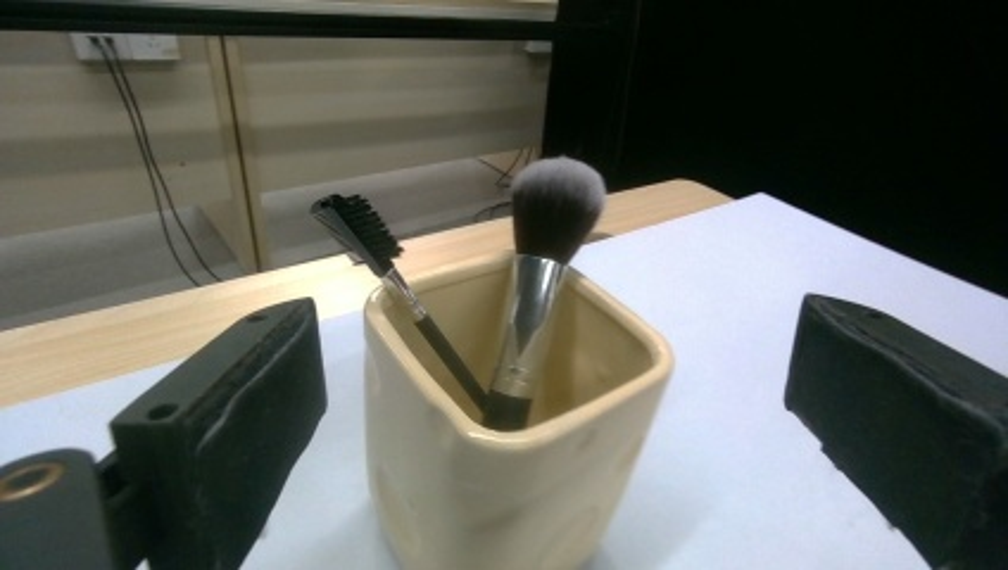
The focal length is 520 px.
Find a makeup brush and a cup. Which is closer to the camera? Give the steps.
Makeup brush: pixel (557, 198), depth ~ 18.2 cm
Cup: pixel (498, 499), depth ~ 13.6 cm
Depths: 13.6 < 18.2
Answer: cup
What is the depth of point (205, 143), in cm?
118.0
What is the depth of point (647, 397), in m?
0.154
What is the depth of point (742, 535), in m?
0.234
